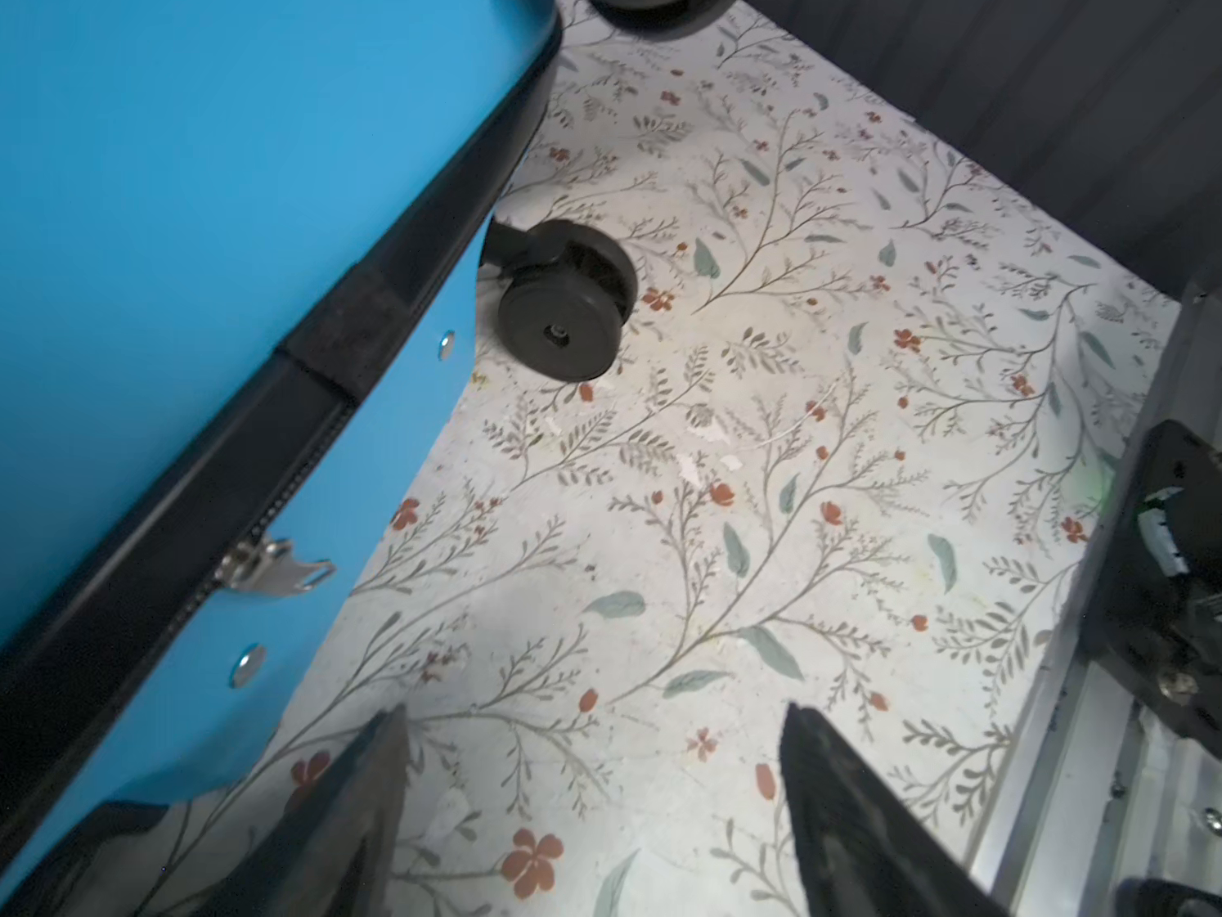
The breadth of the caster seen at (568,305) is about sixty-five millimetres.
